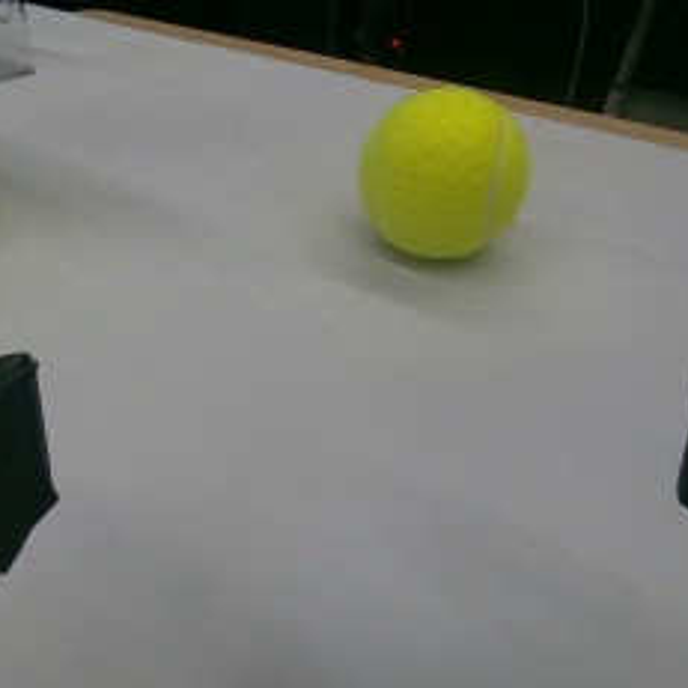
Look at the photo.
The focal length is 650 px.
Query: To grasp the tennis ball seen at (442,168), what opening width is needed? No need to be exact.
Result: 6 centimetres
Query: What's the z-distance of the tennis ball seen at (442,168) from the camera? No need to be exact.
Result: 23 centimetres
